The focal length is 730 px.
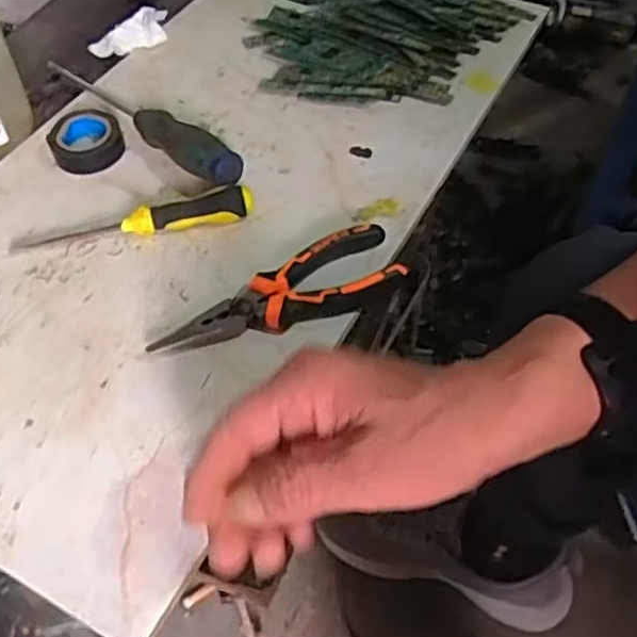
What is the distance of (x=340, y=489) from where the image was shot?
276mm

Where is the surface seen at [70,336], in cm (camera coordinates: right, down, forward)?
(-14.7, 1.0, 43.0)

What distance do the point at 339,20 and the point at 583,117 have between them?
641mm

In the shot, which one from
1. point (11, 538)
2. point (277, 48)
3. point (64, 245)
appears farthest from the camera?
point (277, 48)

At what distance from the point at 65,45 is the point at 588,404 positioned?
53.1 centimetres

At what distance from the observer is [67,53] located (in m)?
0.62

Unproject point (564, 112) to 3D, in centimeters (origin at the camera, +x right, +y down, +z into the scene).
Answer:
(37.0, -31.3, 110.5)

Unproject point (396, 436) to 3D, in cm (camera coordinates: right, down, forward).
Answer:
(2.9, 4.3, 27.6)

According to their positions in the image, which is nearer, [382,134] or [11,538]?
[11,538]

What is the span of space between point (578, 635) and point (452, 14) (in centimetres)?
59.8

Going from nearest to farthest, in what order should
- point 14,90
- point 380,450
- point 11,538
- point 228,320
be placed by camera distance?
1. point 380,450
2. point 11,538
3. point 228,320
4. point 14,90

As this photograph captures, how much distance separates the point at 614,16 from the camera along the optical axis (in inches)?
44.62

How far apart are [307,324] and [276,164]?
0.14 m

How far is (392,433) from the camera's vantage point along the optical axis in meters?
0.28

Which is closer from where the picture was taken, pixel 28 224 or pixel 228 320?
pixel 228 320

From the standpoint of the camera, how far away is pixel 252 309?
421mm

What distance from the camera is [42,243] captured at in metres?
0.47

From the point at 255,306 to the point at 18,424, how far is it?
0.14 meters

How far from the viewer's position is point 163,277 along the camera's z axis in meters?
0.46

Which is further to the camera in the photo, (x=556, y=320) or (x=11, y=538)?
(x=11, y=538)

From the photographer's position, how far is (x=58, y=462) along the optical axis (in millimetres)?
381

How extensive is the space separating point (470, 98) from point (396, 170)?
0.301 feet

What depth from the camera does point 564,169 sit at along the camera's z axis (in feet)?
3.46
